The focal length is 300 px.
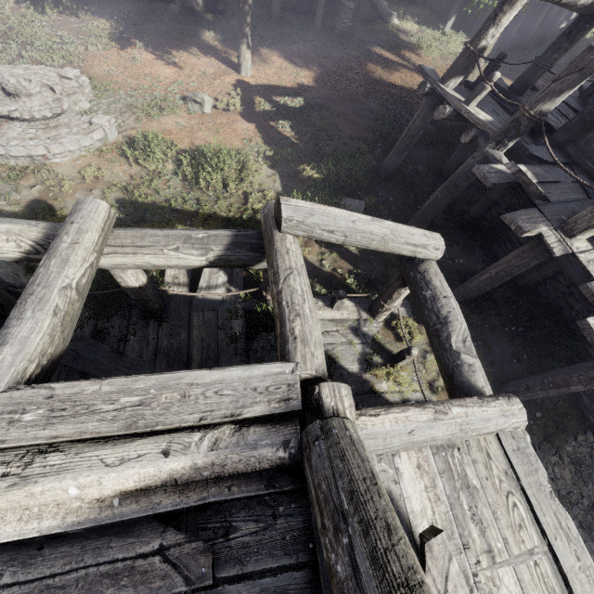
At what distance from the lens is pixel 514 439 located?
2971 millimetres

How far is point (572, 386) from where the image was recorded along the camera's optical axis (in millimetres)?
5305

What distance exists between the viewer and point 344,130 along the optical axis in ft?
35.3

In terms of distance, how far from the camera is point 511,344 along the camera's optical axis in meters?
6.89

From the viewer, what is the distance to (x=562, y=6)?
604cm

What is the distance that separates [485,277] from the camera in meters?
6.52

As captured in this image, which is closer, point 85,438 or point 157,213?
point 85,438

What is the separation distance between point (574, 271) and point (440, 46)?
18.2 meters

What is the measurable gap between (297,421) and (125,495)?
1.16 meters

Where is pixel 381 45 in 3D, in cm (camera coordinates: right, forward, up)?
(448, 1566, 1328)

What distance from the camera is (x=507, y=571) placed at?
2277 millimetres

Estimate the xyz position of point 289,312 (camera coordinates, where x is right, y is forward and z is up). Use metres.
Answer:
(-0.07, 2.77, -0.14)

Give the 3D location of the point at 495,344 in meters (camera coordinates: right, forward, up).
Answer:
(4.58, 6.86, -1.10)

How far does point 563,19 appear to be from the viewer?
74.5 ft

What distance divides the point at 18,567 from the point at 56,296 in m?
1.81

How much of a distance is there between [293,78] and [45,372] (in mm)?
13796

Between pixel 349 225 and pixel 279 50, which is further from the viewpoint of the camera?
pixel 279 50

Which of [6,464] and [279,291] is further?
[279,291]

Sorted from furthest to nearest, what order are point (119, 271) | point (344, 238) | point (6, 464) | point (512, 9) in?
1. point (512, 9)
2. point (119, 271)
3. point (344, 238)
4. point (6, 464)

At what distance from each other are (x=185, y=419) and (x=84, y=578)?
0.94 m

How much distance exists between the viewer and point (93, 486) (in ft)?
5.82

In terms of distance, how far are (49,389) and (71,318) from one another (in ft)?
2.58

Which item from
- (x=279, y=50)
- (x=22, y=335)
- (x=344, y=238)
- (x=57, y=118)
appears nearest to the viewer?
(x=22, y=335)
